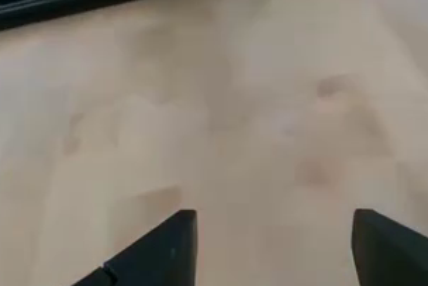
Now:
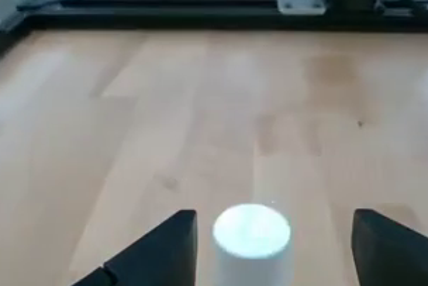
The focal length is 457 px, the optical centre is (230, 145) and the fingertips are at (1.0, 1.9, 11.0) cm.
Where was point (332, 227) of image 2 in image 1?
[108, 222]
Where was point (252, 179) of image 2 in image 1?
[51, 187]
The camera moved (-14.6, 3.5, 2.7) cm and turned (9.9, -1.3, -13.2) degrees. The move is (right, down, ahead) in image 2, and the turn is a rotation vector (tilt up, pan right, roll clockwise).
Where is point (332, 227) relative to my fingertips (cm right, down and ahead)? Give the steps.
In image 1: (108, 222)
Lens distortion: small
With the camera's turn undone = (108, 222) rotated by (-9.9, 1.3, 13.2) degrees = (90, 275)
Shift in x = 90 - 332 = -242 px
Pixels from centre = 90 - 230 = -140 px
Depth = (focal length * move right - pixels from centre * move ahead) / shift = (457 * (-14.6) - (-140) * 2.7) / (-242) = (-6672.2 - (-378)) / (-242) = -6294.2 / (-242) = 26.0 cm
Right of the camera = (x - centre x) * depth / focal length = (332 - 230) * 26.0 / 457 = 5.8 cm
Down from the camera = (y - centre y) * depth / focal length = (227 - 145) * 26.0 / 457 = 4.7 cm
From the fingertips = (right, down, depth) - fingertips = (5.8, 4.7, 26.0) - (1.0, 1.9, 11.0) = (4.8, 2.8, 15.0) cm
Between the fingers? no
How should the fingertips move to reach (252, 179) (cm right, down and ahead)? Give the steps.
In image 1: (51, 187)
Lens distortion: small
With the camera's turn undone = (51, 187) rotated by (-9.9, 1.3, 13.2) degrees = (45, 225)
Shift in x = 45 - 252 = -207 px
Pixels from centre = 45 - 230 = -185 px
Depth = (focal length * move right - pixels from centre * move ahead) / shift = (457 * (-14.6) - (-185) * 2.7) / (-207) = (-6672.2 - (-499.5)) / (-207) = -6172.7 / (-207) = 29.8 cm
Right of the camera = (x - centre x) * depth / focal length = (252 - 230) * 29.8 / 457 = 1.4 cm
Down from the camera = (y - centre y) * depth / focal length = (179 - 145) * 29.8 / 457 = 2.2 cm
From the fingertips = (right, down, depth) - fingertips = (1.4, 2.2, 29.8) - (1.0, 1.9, 11.0) = (0.4, 0.3, 18.8) cm
Between the fingers? no
